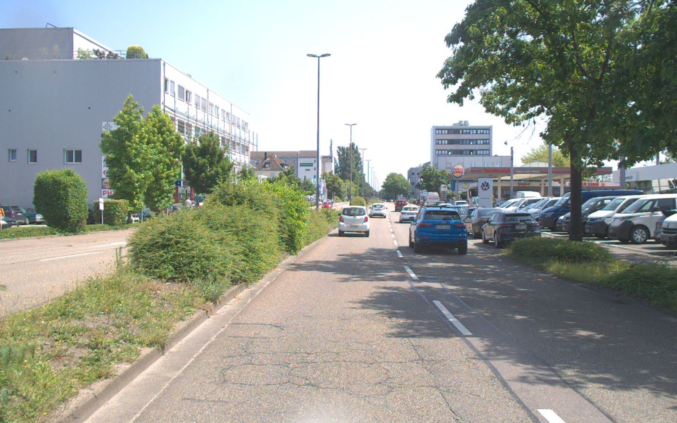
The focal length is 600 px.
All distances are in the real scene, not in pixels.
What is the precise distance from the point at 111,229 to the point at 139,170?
14.6 ft

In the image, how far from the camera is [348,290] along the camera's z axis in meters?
11.7

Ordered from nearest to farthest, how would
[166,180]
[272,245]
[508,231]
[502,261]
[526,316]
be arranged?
1. [526,316]
2. [272,245]
3. [502,261]
4. [508,231]
5. [166,180]

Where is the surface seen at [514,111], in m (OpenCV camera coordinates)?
(7.32, -3.96, 24.93)

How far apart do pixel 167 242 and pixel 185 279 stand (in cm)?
70

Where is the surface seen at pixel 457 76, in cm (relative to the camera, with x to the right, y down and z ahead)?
(386, -417, 1952)

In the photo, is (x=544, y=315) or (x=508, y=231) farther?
(x=508, y=231)

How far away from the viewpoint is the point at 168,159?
137ft

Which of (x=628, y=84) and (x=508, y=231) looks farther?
(x=508, y=231)

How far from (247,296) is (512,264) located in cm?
1011

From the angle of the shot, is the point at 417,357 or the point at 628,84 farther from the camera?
the point at 628,84

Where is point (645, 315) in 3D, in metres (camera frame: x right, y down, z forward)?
(4.85, 1.57, 9.48)

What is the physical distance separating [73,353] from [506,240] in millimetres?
20616

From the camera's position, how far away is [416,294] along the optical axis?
11.3 m

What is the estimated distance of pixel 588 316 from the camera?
9558mm

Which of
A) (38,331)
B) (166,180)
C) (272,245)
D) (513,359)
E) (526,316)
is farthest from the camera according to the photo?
(166,180)

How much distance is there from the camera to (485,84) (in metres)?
22.9

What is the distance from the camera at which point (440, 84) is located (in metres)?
20.3

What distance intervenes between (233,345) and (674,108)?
31.8ft

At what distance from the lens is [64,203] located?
2854 cm

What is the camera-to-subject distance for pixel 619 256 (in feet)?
63.6

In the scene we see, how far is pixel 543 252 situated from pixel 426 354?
40.2ft

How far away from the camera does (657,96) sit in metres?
12.2
